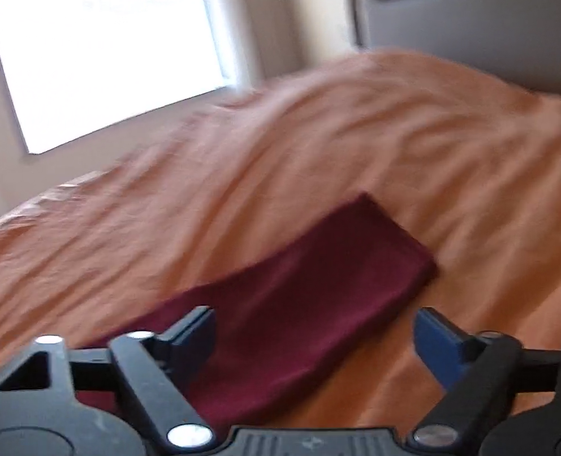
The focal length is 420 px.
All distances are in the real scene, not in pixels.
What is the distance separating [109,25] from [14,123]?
0.935m

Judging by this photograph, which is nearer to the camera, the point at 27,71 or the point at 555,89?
the point at 555,89

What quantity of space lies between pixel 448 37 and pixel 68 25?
247.6 centimetres

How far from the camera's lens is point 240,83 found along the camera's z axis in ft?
8.005

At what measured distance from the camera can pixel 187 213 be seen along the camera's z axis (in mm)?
403

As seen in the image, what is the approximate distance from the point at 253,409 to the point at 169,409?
0.132 m

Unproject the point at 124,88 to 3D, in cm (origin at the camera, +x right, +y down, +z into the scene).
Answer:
(-107.3, -92.7, 259.8)

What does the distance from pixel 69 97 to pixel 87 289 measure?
8.580ft

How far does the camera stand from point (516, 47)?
2.770 ft

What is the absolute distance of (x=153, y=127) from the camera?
95.08 inches

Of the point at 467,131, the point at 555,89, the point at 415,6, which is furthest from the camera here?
the point at 415,6

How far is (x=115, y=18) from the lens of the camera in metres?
2.472

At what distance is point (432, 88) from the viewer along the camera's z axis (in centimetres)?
42.2

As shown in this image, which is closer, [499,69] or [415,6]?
[499,69]

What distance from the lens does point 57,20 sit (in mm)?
2321

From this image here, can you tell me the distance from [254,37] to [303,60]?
35.4cm

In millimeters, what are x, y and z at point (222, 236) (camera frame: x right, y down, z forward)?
(-44, 6, 321)

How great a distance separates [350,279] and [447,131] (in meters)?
0.173

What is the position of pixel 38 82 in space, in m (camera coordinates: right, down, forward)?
(-1.639, -0.945, 2.351)

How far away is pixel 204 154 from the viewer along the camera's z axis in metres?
0.524

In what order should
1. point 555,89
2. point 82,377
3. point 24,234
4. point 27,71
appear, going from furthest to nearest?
point 27,71, point 555,89, point 24,234, point 82,377

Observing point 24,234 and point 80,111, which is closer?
point 24,234

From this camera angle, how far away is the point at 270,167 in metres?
0.368
